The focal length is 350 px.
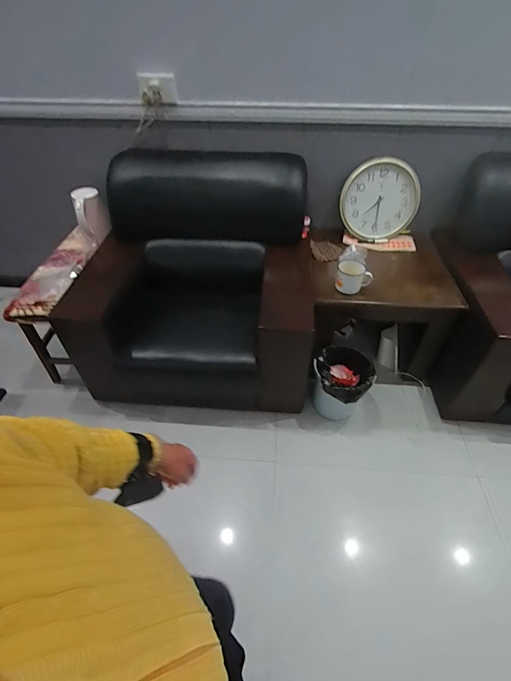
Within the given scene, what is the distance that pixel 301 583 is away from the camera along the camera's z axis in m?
1.177

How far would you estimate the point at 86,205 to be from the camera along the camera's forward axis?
4.959ft

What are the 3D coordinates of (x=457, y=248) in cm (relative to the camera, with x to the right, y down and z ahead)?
(90.8, -41.4, 157.4)

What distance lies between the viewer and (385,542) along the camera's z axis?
122.0 cm

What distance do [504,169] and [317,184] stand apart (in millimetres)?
792

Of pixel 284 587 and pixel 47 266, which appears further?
pixel 47 266

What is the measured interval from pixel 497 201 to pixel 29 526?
6.228 ft

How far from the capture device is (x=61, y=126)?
1.445 m

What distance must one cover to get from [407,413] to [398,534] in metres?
0.503

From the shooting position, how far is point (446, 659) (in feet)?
3.399

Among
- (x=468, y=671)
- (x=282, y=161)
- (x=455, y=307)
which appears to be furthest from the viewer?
(x=282, y=161)

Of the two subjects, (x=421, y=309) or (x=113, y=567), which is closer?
(x=113, y=567)

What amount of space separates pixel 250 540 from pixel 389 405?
0.818 meters

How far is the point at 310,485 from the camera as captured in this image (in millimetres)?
1364

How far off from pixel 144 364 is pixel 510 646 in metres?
1.494

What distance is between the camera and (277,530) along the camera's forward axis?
129.0 cm

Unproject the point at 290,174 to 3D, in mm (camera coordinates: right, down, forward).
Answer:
(157, -740, 1553)

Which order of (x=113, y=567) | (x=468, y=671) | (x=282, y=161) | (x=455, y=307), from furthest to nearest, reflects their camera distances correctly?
(x=282, y=161)
(x=455, y=307)
(x=468, y=671)
(x=113, y=567)

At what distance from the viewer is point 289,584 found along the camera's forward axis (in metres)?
1.179

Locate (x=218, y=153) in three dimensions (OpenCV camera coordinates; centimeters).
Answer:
(-15.9, -79.5, 148.7)

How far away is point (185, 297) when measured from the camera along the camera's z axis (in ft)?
5.372

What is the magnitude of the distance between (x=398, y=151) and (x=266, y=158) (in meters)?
0.578
